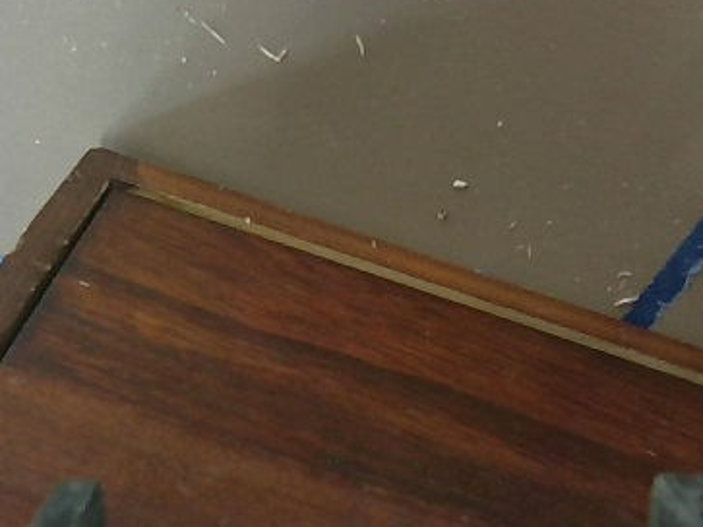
the surface at (x=20, y=24) depth (from camera) = 263 millimetres
the surface at (x=667, y=76) depth value = 237 millimetres
3D distance between the surface at (x=578, y=208) and the surface at (x=519, y=163) = 23 millimetres
